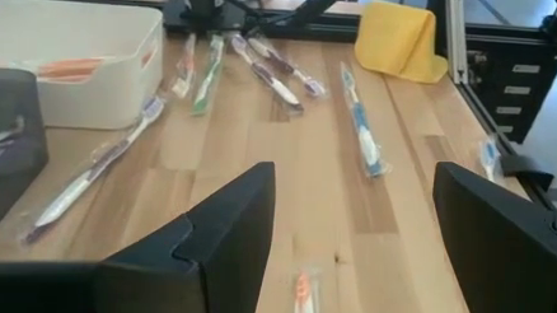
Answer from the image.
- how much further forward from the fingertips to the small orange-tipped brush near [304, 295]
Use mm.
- Only counting the approach direction, the small orange-tipped brush near [304, 295] is forward of the fingertip plane by 131 millimeters.
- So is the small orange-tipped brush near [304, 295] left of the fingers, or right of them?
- Compared with the jaws, the small orange-tipped brush near [304, 295] is off to the left.
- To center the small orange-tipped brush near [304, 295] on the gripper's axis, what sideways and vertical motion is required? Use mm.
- Aligning the claw with the small orange-tipped brush near [304, 295] in gripper coordinates takes 25 millimeters to the left and 168 millimeters down.
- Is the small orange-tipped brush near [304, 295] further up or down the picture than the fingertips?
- In the picture, the small orange-tipped brush near [304, 295] appears further down.
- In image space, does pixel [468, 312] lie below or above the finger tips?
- In the photo, pixel [468, 312] is below the finger tips.
